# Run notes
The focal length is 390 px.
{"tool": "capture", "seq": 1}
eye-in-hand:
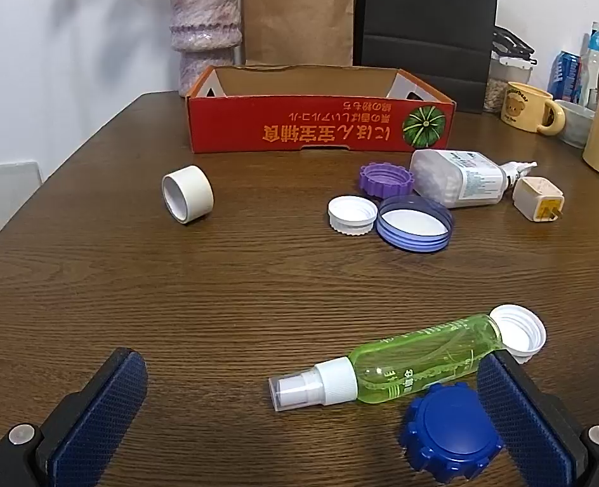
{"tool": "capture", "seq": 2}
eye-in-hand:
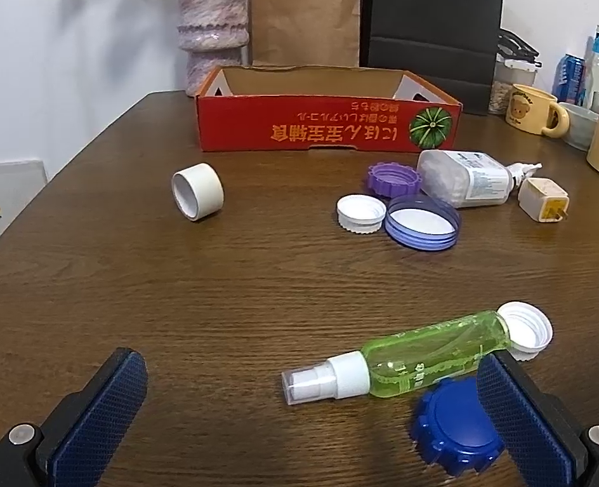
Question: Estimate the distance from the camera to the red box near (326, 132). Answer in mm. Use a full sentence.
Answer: Seen from the camera, the red box near (326, 132) lies at a depth of 449 millimeters.

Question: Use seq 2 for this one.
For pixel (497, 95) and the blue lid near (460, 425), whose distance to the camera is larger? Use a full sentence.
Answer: When pixel (497, 95) and the blue lid near (460, 425) are compared by camera distance, the farther is pixel (497, 95).

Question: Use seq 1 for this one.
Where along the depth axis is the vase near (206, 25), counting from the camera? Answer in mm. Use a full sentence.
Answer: From where the picture was taken, the vase near (206, 25) is about 562 millimeters away.

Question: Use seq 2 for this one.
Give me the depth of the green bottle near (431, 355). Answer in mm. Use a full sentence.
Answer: The green bottle near (431, 355) is at a depth of 189 millimeters.

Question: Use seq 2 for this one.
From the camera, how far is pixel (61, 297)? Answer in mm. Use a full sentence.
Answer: Pixel (61, 297) appears at a camera distance of 246 millimeters.

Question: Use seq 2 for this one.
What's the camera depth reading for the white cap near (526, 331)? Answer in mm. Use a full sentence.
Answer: Seen from the camera, the white cap near (526, 331) lies at a depth of 213 millimeters.

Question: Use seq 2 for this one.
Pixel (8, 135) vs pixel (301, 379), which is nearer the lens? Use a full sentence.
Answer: Looking at pixel (8, 135) and pixel (301, 379), what sits nearer the lens is pixel (301, 379).

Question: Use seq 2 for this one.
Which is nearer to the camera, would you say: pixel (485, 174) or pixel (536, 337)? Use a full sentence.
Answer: Depth-wise, of pixel (485, 174) and pixel (536, 337), the nearer is pixel (536, 337).

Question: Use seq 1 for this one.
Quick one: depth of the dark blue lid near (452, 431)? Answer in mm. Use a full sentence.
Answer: The range from the camera to the dark blue lid near (452, 431) is 158 millimeters.

